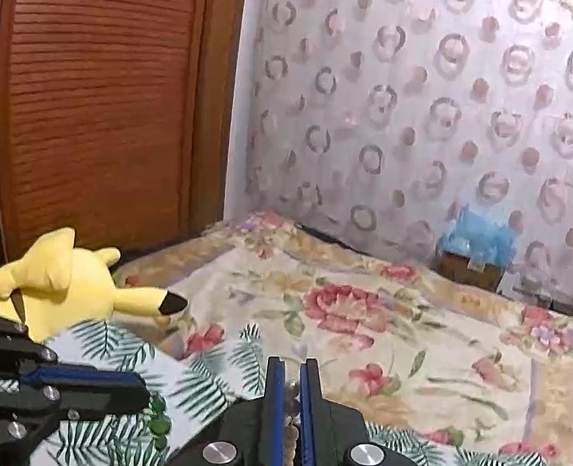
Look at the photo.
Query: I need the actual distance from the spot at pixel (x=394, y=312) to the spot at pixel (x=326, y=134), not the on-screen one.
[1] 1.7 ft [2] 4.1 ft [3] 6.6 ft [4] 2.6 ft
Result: [2]
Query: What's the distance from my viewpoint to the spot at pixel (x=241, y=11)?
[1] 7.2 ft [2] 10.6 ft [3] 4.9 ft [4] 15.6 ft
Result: [1]
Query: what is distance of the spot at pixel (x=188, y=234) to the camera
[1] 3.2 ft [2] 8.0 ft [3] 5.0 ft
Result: [3]
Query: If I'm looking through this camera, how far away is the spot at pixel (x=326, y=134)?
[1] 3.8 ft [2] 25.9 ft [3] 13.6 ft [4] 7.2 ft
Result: [4]
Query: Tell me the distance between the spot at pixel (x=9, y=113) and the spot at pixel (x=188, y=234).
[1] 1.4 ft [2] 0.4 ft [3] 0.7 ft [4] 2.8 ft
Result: [4]
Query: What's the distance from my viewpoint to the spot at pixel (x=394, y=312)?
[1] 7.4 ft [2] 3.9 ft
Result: [2]
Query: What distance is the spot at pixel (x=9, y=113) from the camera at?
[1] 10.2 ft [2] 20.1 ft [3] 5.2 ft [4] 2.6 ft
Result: [4]
